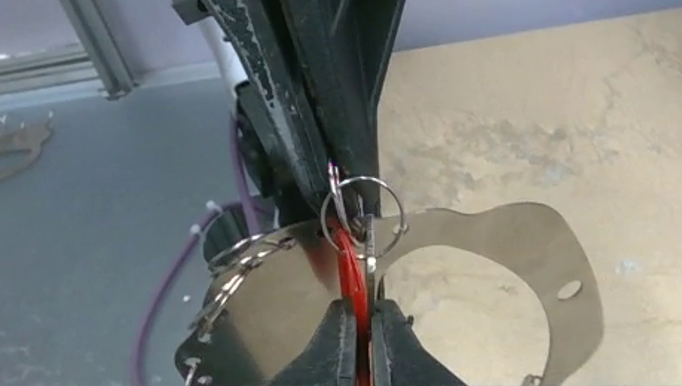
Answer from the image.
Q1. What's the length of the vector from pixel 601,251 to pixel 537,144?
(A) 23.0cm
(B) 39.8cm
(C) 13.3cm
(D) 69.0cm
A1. (C)

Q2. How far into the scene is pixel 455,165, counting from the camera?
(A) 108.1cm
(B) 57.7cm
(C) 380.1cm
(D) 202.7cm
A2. (B)

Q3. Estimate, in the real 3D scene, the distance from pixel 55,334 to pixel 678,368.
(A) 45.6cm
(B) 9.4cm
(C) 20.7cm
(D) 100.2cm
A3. (A)

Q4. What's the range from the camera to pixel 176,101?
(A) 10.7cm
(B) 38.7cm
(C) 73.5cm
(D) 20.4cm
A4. (C)

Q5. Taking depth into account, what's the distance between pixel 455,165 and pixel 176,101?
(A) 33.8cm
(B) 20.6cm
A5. (A)

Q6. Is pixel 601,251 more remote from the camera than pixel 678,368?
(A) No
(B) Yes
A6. (B)

